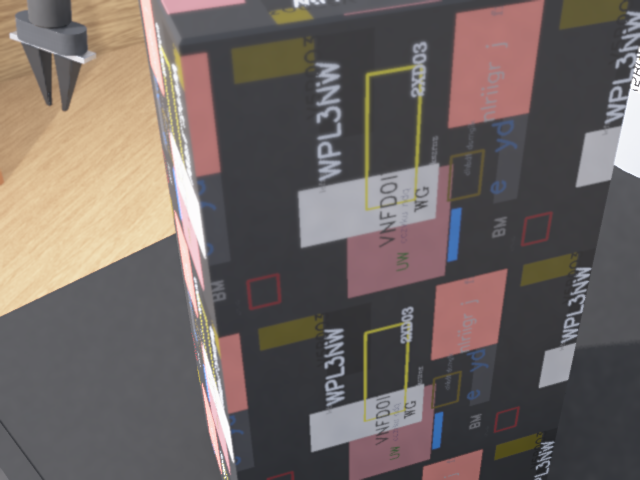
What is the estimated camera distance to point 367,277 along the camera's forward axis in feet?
0.589

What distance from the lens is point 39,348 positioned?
0.309m

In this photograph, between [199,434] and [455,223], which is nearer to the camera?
[455,223]

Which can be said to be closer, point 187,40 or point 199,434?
point 187,40

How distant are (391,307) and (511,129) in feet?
0.156

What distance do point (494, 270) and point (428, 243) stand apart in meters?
0.021

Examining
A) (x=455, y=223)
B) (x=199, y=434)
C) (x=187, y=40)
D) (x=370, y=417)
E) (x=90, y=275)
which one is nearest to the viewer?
(x=187, y=40)

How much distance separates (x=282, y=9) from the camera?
146 mm

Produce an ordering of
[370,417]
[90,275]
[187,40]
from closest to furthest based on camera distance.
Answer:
[187,40] < [370,417] < [90,275]

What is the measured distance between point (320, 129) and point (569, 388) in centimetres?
17.2

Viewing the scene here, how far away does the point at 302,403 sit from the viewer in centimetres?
19.6

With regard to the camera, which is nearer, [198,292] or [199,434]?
[198,292]

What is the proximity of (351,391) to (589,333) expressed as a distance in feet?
0.466

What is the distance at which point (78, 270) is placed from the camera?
8.052ft

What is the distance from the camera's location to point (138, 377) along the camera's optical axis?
295 mm

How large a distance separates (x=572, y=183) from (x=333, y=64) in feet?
0.218

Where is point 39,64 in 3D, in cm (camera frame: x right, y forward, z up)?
(-31.6, 93.7, 19.7)

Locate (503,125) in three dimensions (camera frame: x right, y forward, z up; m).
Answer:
(0.037, 0.168, 0.023)

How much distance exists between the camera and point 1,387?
293 mm

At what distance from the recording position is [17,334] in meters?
0.315

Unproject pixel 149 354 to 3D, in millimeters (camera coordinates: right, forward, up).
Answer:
(-62, 305, -42)

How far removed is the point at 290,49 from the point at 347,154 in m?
0.025

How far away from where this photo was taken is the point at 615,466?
25.9cm
